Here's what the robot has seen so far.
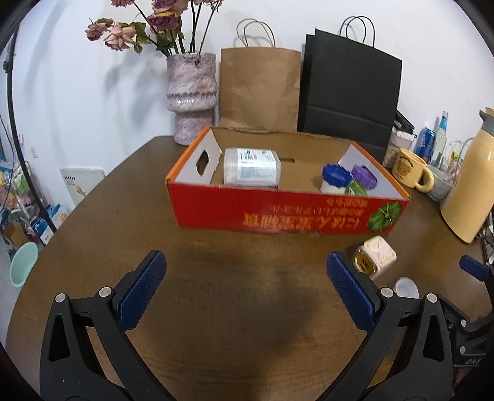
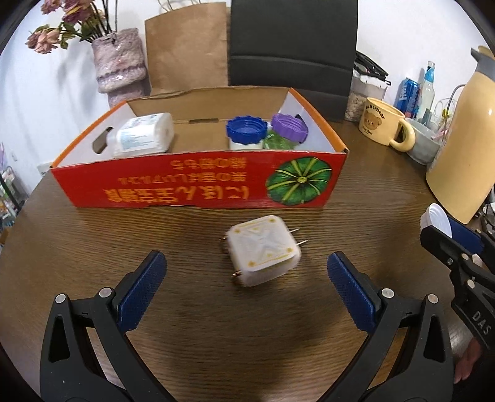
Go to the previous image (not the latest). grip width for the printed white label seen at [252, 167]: 54 mm
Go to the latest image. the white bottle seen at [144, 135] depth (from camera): 198 mm
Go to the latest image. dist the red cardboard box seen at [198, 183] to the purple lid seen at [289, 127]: 130 mm
